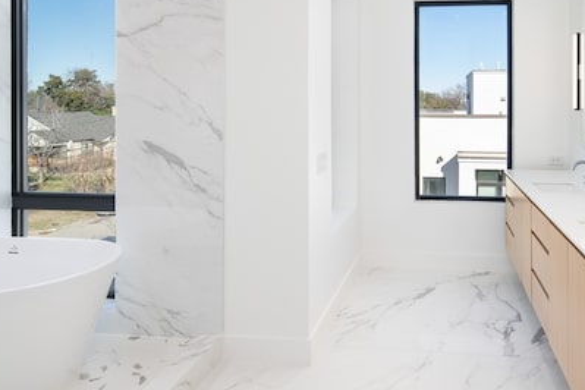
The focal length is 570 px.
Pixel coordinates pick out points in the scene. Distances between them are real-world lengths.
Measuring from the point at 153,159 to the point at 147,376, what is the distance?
3.65ft

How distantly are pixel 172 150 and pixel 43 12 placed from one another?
4.68ft

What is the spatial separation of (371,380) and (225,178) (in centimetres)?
129

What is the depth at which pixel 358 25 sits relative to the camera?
4588mm

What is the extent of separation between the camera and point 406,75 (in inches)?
185

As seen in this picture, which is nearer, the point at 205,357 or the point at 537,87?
the point at 205,357

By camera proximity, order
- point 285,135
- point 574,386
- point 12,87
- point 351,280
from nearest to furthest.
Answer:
point 574,386, point 285,135, point 12,87, point 351,280

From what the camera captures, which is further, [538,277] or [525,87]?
[525,87]

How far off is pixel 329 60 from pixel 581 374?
2.23 metres

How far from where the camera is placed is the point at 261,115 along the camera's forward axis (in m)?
3.03

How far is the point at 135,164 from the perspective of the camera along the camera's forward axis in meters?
3.22

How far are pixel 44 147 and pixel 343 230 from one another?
2054 millimetres

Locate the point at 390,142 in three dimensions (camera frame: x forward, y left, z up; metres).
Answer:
(4.81, -0.85, 0.45)

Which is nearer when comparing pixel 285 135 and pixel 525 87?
pixel 285 135

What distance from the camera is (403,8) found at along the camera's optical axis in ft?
15.2

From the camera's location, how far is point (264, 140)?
10.00ft

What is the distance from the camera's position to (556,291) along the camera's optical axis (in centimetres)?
253

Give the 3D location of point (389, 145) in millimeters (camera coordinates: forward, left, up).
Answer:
(4810, -835, 424)

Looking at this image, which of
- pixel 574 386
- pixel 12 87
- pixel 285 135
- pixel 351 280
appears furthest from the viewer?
pixel 351 280

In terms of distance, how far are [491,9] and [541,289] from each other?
2680 mm

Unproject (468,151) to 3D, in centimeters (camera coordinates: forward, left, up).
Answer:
(482, -154, 38)

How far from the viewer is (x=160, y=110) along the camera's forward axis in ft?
10.4

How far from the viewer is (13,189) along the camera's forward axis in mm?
3796
